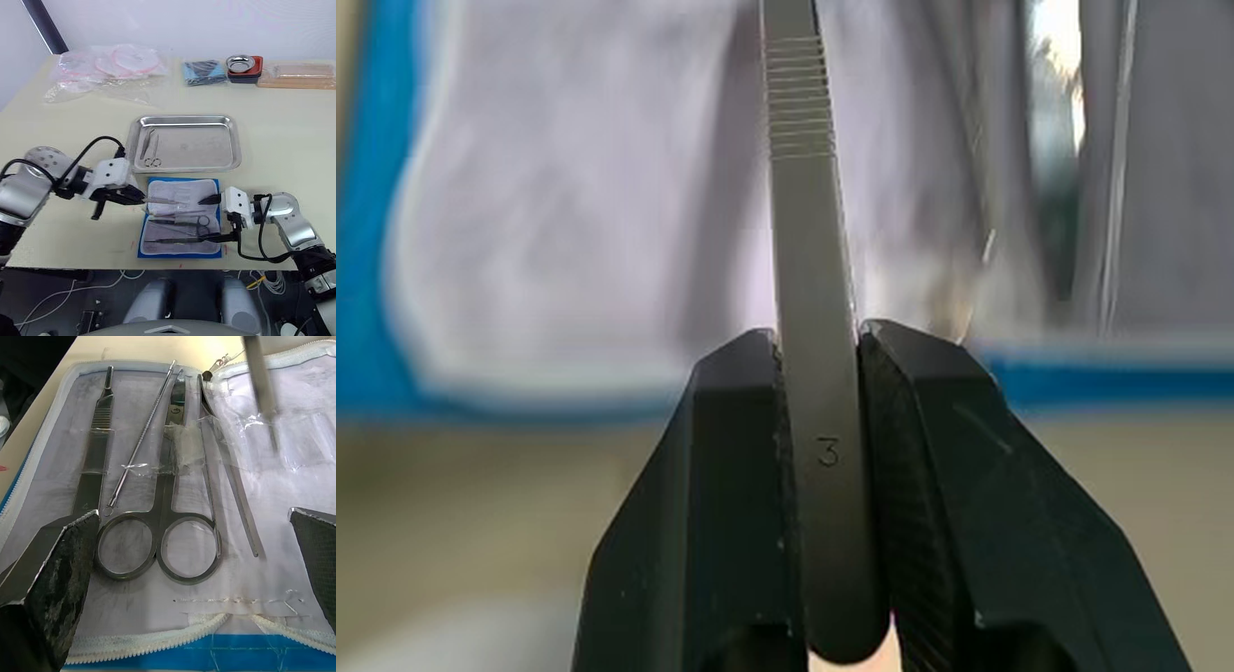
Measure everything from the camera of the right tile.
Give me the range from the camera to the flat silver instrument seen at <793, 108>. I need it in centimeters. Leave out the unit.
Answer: 12.1
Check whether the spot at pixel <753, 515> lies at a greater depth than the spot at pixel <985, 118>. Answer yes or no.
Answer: no
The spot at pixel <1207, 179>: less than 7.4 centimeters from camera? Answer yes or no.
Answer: no
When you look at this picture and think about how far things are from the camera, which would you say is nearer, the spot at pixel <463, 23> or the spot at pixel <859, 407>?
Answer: spot at pixel <859, 407>
